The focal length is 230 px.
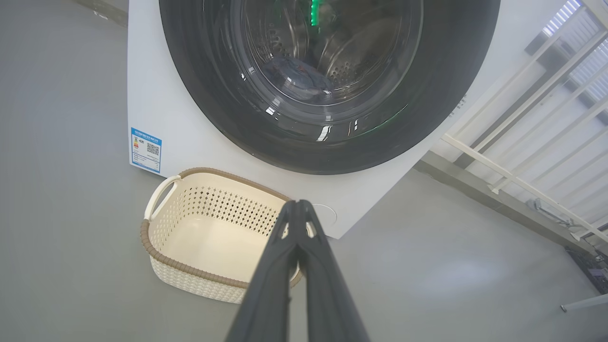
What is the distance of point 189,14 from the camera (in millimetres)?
316

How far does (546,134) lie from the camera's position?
1.201 m

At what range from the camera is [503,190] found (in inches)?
57.66

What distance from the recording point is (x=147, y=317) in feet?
1.203

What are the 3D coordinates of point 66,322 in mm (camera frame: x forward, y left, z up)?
(314, 353, -233)

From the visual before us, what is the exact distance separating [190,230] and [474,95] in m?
0.613

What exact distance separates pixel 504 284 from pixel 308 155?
105.8 centimetres

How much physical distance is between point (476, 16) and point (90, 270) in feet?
2.315

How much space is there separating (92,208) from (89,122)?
273 mm

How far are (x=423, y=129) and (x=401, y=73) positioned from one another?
3.94 inches

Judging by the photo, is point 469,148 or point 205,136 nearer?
point 205,136

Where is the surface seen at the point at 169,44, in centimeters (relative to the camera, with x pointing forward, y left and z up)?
(33.7, 20.2, 18.3)

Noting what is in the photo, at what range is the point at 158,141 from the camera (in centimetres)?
48.2

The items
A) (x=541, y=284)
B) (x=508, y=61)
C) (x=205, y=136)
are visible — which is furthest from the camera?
(x=541, y=284)

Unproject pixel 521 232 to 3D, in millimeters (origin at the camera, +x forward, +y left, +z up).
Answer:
(1349, -1326, -406)

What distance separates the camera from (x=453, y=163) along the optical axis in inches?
57.44

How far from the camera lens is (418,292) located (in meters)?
0.673

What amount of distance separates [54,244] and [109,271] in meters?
0.105

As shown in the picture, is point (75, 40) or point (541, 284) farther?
point (541, 284)

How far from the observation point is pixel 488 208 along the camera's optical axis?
139.2cm

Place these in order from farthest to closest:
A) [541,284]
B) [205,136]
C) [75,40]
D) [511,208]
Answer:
[511,208], [541,284], [75,40], [205,136]

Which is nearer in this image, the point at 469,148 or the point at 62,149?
the point at 62,149

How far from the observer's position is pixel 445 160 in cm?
144.5
